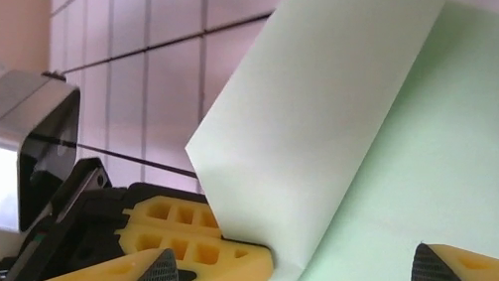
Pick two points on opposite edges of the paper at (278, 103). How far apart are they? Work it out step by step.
Real span ≈ 5.6 cm
Endpoints: (231, 77), (366, 151)
Span in the image = √((366 − 231)² + (151 − 77)²) = 154 px
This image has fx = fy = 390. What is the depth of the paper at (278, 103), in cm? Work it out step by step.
Depth = focal length × real span / span in the image = 390 × 5.6 / 154 = 14.2 cm
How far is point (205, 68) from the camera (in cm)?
27.2
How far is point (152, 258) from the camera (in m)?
0.082
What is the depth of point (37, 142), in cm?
12.5
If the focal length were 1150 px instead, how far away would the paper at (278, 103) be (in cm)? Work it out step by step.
Depth = focal length × real span / span in the image = 1150 × 5.6 / 154 = 41.8 cm
